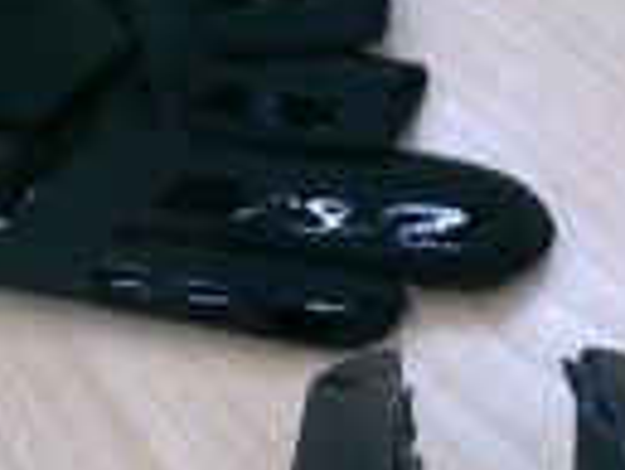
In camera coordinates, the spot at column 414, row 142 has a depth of 9.4 inches.
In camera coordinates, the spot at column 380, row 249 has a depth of 8.4 inches.
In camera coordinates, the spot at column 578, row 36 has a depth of 9.9 inches.
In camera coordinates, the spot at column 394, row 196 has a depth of 8.6 inches.
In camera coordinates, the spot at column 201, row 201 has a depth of 8.7 inches.
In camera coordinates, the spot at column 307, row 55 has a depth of 9.6 inches.
